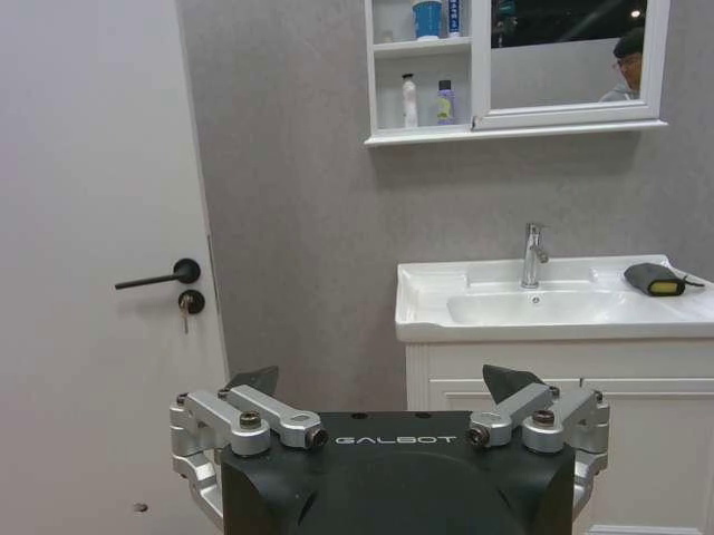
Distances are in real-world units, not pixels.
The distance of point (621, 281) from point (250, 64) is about 1.28 metres.
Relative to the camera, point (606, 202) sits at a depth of 1.31 metres.
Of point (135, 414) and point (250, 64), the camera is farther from point (250, 64).
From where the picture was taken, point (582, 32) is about 1.14 metres away.
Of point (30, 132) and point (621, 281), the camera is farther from point (621, 281).
